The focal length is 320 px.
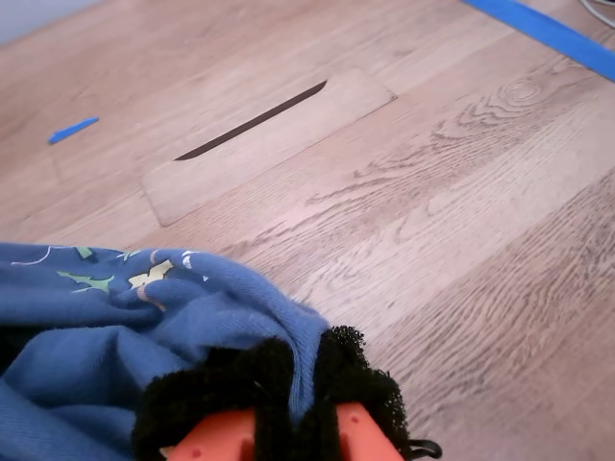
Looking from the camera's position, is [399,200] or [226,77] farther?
[226,77]

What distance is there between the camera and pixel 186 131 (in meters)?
0.43

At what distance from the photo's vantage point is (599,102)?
35.4cm

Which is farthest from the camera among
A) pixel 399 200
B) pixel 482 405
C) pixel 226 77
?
pixel 226 77

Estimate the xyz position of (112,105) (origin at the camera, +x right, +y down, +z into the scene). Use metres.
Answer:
(-0.251, -0.186, 0.489)

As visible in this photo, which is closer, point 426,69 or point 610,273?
point 610,273

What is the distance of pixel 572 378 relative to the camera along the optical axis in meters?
0.23

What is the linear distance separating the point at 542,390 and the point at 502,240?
123mm

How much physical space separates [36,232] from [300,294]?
0.32 meters

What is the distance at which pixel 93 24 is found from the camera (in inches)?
24.92

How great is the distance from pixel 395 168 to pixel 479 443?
0.820 ft

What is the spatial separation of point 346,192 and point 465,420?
0.22m

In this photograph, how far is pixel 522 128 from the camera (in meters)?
0.35

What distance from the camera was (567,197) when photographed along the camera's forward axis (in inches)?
11.94

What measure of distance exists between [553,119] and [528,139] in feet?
0.14

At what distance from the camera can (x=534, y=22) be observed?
0.44 meters

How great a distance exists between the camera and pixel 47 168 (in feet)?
1.44

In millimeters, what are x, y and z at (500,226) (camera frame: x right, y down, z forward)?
(201, -3, 300)

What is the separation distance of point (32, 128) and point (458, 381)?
62.6 centimetres

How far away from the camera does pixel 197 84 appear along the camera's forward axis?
0.48m

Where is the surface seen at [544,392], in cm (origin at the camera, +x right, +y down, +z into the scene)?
(18.8, 11.6, 22.9)

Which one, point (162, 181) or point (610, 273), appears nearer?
point (610, 273)

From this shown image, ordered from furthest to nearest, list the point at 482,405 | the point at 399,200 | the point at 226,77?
the point at 226,77
the point at 399,200
the point at 482,405
